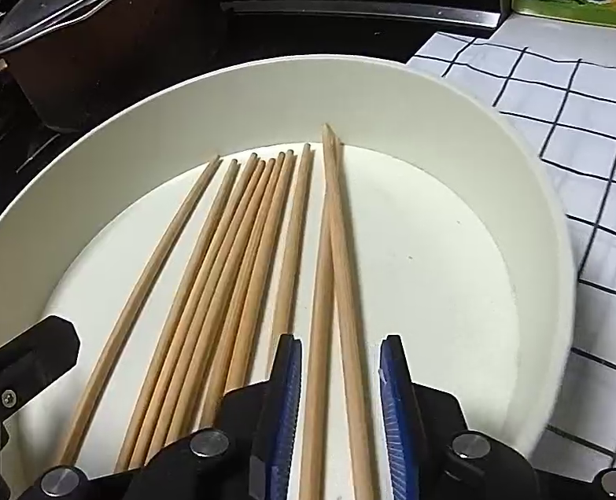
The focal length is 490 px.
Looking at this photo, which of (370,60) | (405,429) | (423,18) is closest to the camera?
(405,429)

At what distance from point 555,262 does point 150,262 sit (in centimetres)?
20.5

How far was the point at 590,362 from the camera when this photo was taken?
0.184 metres

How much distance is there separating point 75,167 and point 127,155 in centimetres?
3.6

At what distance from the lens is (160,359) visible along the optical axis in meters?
0.213

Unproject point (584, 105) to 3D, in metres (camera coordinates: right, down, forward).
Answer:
(0.190, -0.100, 0.284)

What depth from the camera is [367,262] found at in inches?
8.87

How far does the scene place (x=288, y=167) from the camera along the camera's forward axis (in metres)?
0.281

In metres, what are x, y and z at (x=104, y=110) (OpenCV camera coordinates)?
(-0.147, -0.099, 0.315)

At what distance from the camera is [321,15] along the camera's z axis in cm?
51.7

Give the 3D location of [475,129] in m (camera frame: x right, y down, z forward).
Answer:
(0.073, -0.053, 0.198)

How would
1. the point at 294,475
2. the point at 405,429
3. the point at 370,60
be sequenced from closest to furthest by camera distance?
the point at 405,429, the point at 294,475, the point at 370,60

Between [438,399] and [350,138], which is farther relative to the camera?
[350,138]

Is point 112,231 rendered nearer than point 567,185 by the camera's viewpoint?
No

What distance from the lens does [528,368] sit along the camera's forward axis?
152mm

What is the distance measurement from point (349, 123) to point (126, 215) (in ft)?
0.506

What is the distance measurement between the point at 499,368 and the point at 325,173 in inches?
5.64

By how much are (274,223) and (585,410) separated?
0.176 meters

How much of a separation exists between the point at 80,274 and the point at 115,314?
0.051 metres

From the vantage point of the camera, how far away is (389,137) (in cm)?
25.8

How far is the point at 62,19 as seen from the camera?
259 millimetres

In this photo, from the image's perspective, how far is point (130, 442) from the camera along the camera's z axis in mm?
190

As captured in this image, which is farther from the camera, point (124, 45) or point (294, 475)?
point (124, 45)
